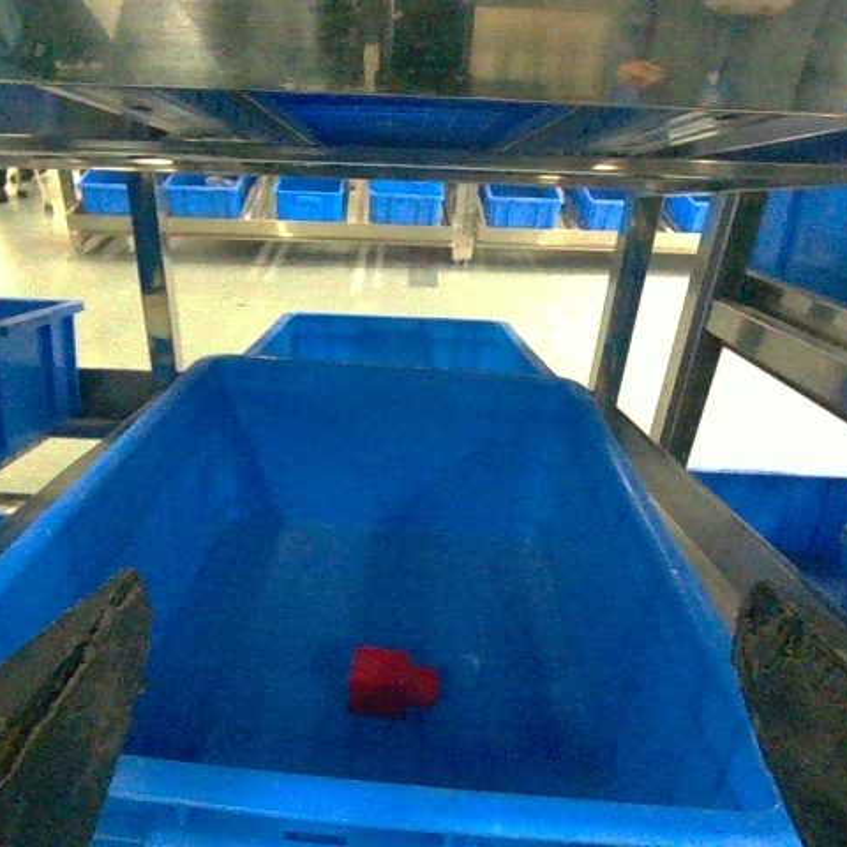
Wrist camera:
(1) Which is nearer to the camera, would you say: the blue box seen at (401,530) or the red block seen at (390,680)? Reply in plain English.
Solution: Closer: the red block
(2) gripper aperture needed for the red block seen at (390,680)? Roughly is fine. Reply in plain English.
Solution: About 44 mm.
(3) Report the point-to-point distance between the blue box seen at (401,530) and the red block seen at (390,680). Roughly is fine. Reply in plain English.
Solution: My estimate is 218 mm.
